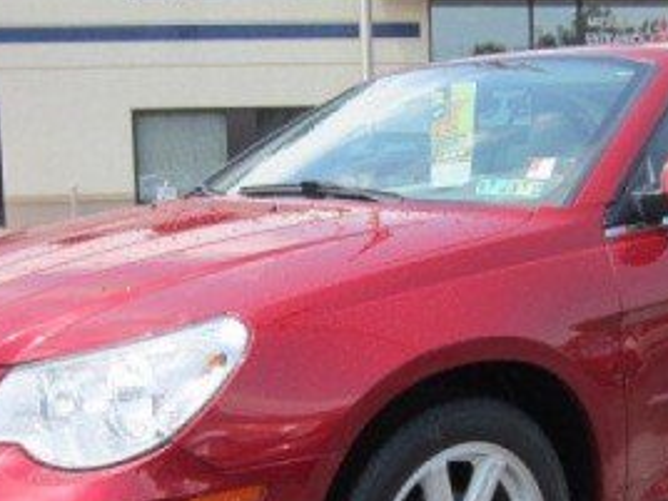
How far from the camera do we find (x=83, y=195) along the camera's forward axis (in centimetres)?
2705

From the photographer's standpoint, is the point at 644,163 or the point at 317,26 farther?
the point at 317,26

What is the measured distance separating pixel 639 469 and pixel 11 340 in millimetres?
1604

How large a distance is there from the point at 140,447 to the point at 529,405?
111cm

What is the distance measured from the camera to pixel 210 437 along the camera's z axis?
2715mm

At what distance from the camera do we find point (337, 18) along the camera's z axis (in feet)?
89.1

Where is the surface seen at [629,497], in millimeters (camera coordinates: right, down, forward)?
(750, 624, 3487)

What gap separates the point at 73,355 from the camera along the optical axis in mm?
2792

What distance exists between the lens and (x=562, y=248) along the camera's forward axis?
3.41m

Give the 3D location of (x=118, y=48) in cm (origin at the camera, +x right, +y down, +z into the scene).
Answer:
(-401, -374, 2688)

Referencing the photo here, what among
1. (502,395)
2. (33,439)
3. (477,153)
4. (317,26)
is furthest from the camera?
(317,26)

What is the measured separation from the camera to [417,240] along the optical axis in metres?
3.29

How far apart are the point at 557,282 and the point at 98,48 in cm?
2433

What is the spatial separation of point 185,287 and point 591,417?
1.07m

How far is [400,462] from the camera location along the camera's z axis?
9.77 ft

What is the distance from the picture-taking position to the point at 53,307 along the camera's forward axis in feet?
9.74

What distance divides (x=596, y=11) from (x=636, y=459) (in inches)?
960

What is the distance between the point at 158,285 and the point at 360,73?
2423 cm

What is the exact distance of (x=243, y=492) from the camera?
9.00 ft

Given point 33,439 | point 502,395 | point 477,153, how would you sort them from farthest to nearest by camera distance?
1. point 477,153
2. point 502,395
3. point 33,439

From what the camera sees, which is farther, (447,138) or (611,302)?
(447,138)

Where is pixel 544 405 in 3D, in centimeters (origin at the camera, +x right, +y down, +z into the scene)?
(52, 38, 341)

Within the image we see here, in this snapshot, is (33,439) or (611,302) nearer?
(33,439)
